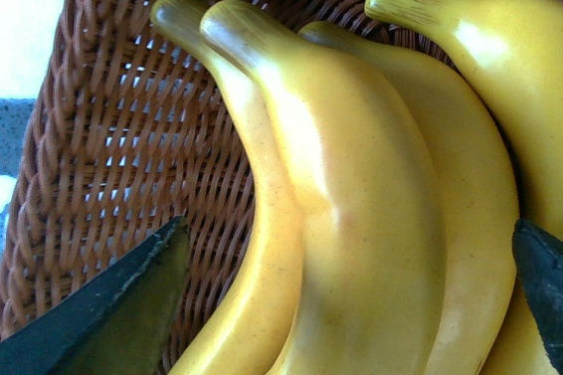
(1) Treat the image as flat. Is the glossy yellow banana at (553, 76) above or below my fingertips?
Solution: Above
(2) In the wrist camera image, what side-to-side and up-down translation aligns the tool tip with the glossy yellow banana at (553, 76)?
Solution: Right 55 mm / up 32 mm
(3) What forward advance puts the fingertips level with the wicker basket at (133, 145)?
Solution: 61 mm
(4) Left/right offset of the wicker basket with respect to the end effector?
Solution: Left 83 mm
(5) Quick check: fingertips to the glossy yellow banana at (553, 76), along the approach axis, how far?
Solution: 25 mm
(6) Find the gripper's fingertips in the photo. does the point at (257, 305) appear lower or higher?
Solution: Lower
